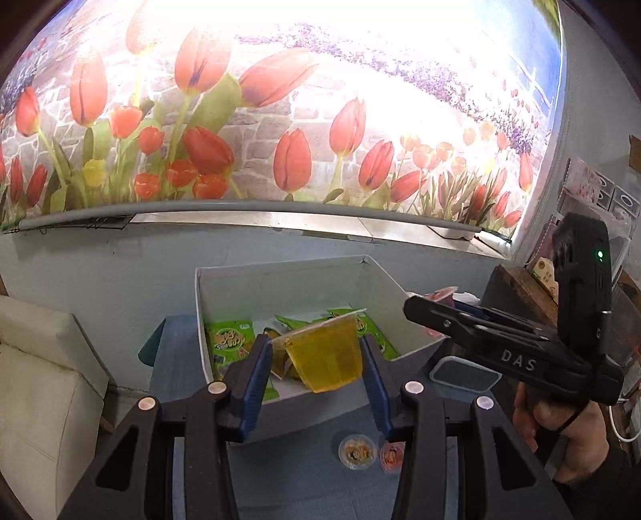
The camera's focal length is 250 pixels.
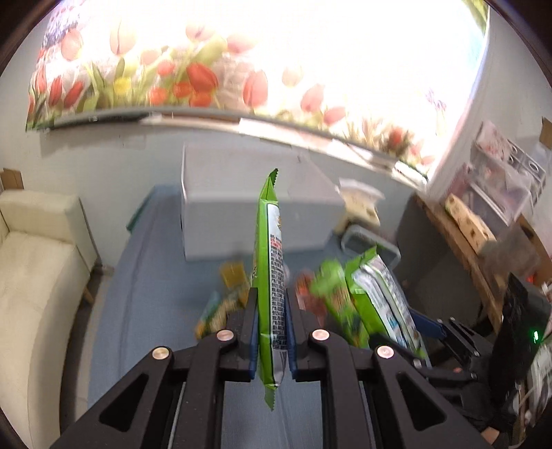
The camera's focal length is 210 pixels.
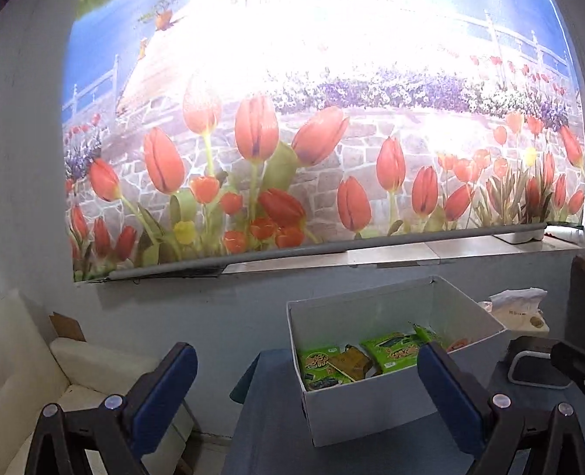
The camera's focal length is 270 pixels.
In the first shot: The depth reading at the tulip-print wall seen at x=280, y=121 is 30 centimetres.
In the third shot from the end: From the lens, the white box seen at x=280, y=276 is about 37 centimetres away.
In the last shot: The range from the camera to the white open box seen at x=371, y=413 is 26 centimetres.
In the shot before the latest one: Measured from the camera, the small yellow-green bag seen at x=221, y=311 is 26 centimetres away.
